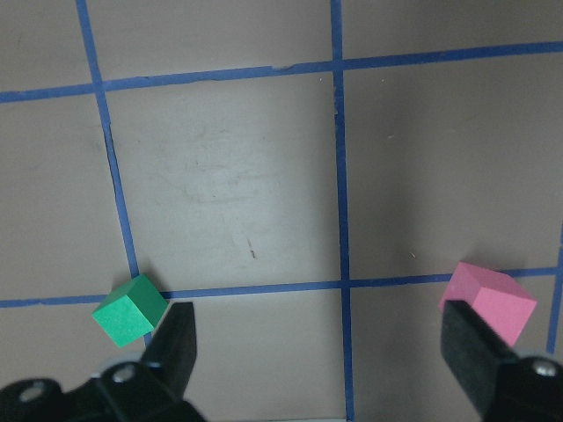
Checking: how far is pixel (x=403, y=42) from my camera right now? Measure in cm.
Around 39.4 centimeters
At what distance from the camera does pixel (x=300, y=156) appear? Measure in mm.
Around 430 millimeters
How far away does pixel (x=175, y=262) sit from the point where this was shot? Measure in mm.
Around 469 millimeters
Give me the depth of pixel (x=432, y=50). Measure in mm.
Around 395 millimeters
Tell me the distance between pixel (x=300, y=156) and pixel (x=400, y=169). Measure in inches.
Around 4.2 inches
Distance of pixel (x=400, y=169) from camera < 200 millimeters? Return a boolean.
False
